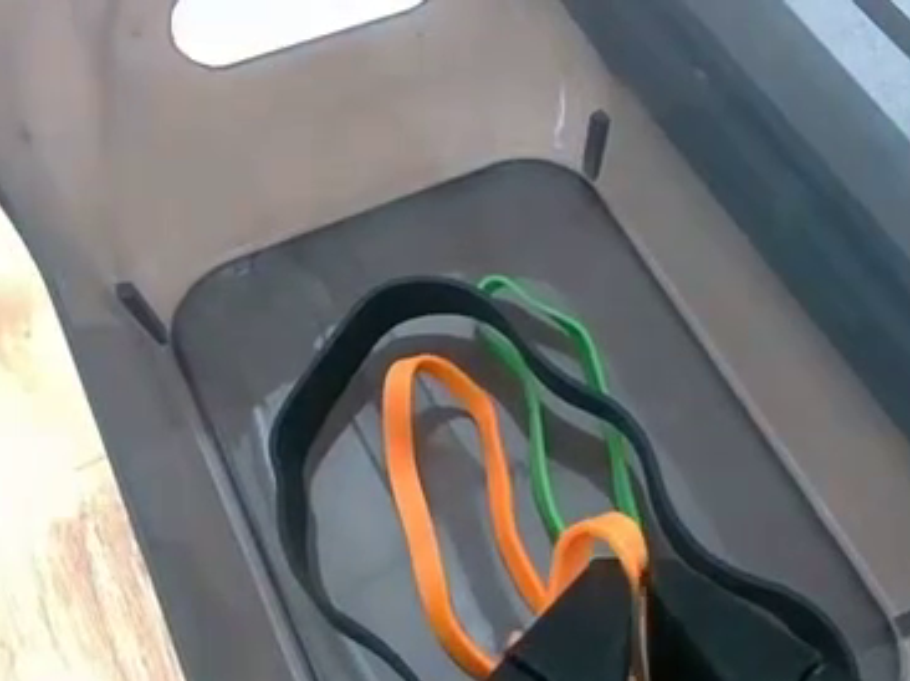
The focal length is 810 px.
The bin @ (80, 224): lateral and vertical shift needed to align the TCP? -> You'd go 11 centimetres left and 4 centimetres up.
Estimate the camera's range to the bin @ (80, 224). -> Estimated at 16 centimetres.
